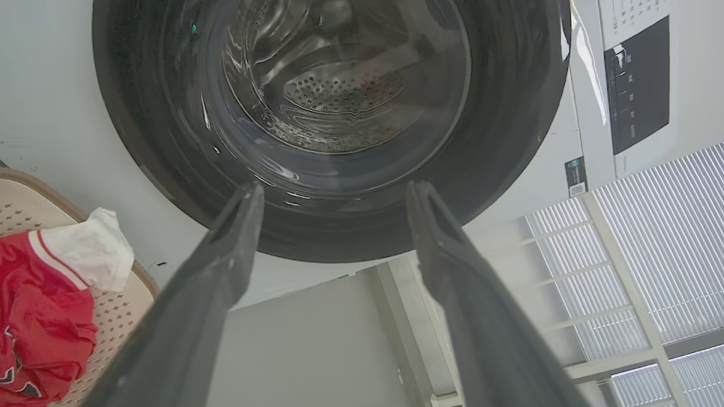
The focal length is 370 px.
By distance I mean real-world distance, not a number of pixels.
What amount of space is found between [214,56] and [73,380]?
0.421 meters

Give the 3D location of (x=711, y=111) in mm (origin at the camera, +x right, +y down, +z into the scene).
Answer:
(488, -128, 510)

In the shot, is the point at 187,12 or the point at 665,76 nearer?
the point at 187,12

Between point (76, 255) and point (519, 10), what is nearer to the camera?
point (519, 10)

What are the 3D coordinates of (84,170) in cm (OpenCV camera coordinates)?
(-37.9, -4.4, 47.2)

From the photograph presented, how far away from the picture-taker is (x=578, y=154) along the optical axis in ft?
1.623

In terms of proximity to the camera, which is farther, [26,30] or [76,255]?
[76,255]

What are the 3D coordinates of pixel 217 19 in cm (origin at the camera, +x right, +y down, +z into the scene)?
(-15.6, -19.9, 37.2)

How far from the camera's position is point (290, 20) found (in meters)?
0.406

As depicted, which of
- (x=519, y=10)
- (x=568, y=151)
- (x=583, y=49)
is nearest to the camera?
(x=519, y=10)

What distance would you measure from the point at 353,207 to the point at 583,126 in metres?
0.311

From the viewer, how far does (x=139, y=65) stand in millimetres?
361

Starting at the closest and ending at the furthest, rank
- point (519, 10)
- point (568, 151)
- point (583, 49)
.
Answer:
point (519, 10)
point (583, 49)
point (568, 151)

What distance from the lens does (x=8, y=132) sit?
0.431 m

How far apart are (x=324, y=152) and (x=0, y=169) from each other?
36.9 cm

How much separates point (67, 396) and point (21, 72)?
402 millimetres

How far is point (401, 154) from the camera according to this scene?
497 mm

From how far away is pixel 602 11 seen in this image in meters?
0.385

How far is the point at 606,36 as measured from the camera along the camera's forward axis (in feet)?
1.321

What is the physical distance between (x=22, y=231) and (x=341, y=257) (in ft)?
1.293

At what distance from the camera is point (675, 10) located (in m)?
0.404

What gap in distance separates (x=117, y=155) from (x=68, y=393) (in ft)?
1.011

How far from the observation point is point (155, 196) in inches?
19.88
